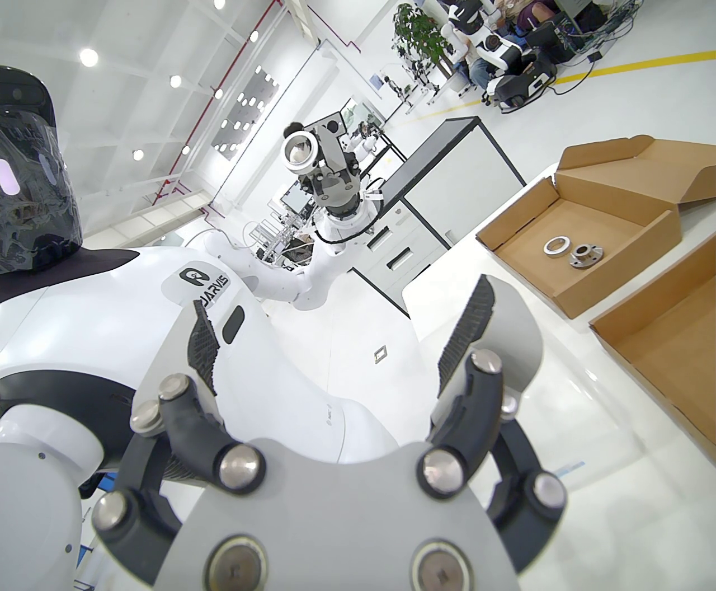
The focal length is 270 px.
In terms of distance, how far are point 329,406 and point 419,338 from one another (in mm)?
342

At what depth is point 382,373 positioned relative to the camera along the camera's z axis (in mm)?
1915

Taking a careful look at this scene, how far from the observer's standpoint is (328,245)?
21.32 inches

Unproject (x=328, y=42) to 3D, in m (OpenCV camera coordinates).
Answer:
(-0.229, -4.126, 4.293)

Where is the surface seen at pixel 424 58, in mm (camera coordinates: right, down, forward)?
(1183, -3302, 3644)

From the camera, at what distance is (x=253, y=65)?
459.4 centimetres

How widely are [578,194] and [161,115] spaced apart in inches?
225.37

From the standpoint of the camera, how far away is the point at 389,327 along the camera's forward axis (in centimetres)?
223.8

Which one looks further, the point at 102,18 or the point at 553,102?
the point at 102,18

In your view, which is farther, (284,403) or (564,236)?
(564,236)

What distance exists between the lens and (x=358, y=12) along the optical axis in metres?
3.947

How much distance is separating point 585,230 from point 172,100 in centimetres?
574.2

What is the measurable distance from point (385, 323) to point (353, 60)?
4581mm

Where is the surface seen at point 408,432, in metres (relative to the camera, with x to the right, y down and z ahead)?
(0.348, 0.771, 1.416)

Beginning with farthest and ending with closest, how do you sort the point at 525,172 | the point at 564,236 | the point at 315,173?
the point at 525,172 > the point at 564,236 > the point at 315,173

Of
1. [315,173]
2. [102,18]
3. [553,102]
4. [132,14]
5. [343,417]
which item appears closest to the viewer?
[315,173]

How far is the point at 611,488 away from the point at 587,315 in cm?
25.6

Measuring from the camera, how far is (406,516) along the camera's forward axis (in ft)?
0.161

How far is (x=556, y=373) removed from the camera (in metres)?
0.407

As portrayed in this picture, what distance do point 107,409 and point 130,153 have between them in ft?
18.305

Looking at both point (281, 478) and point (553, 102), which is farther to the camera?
point (553, 102)

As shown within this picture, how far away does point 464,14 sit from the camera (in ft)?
7.045

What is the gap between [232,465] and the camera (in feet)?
0.179
